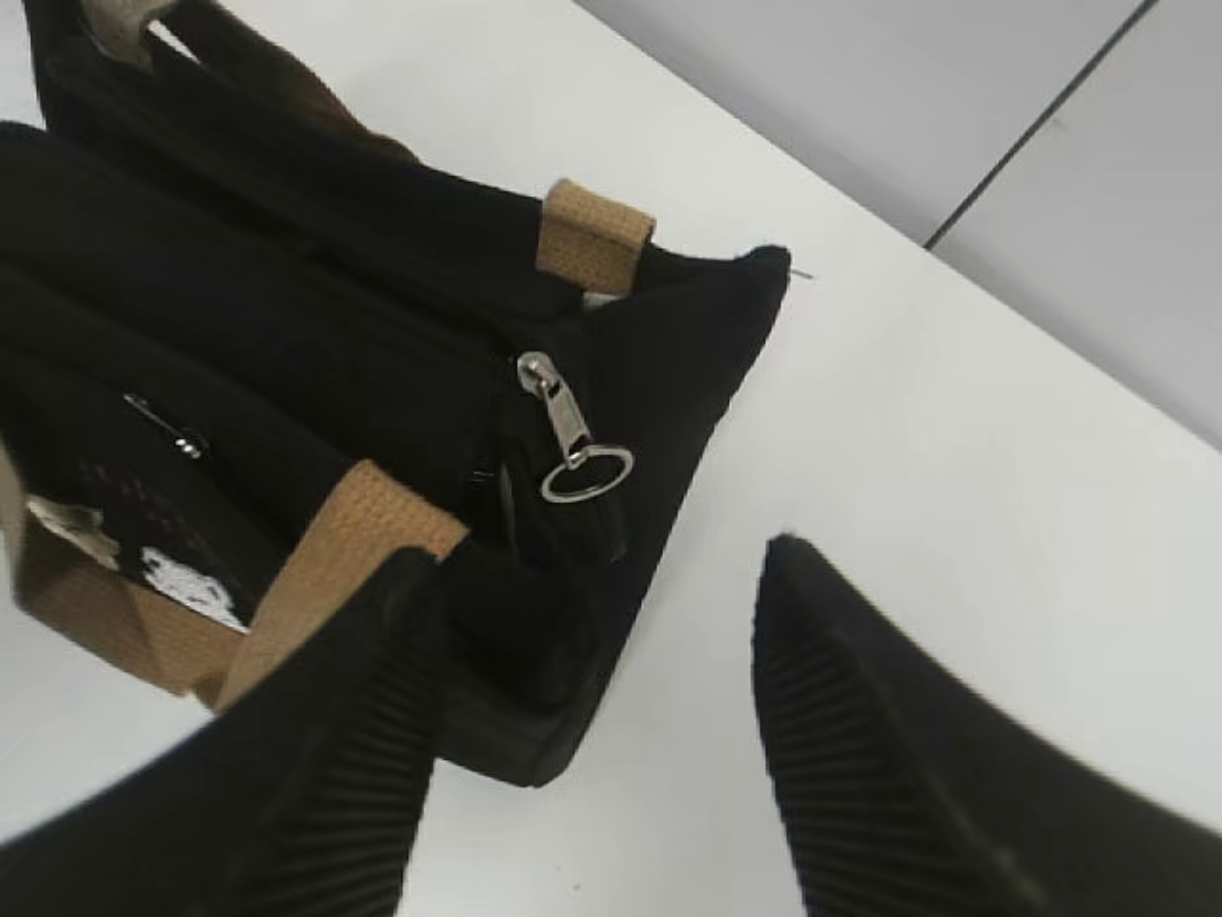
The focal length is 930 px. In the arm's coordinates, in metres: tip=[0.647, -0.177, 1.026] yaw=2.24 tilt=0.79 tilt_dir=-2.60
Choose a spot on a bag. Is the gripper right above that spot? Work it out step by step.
Bag: at (298, 354)
Going straight down, the gripper lands at: (543, 684)
Gap right in the picture ≈ -0.055 m
Gap up in the picture ≈ 0.065 m
Picture right, in the arm's axes = (cos(yaw), sin(yaw)) = (cos(2.24), sin(2.24)) = (-0.620, 0.784)
Picture up, in the arm's axes = (-sin(yaw), cos(yaw)) = (-0.784, -0.620)
Move = gap right * picture right + gap up * picture up = -0.055 * (-0.620, 0.784) + 0.065 * (-0.784, -0.620) = (-0.017, -0.083) m
Target = tip + move = (0.647, -0.177) + (-0.017, -0.083) = (0.630, -0.260) m
Distance to move = sqrt((-0.017)^2 + (-0.083)^2) = 0.085 m
Lined up (within 0.02 m)? 0.085 >= 0.02, so no
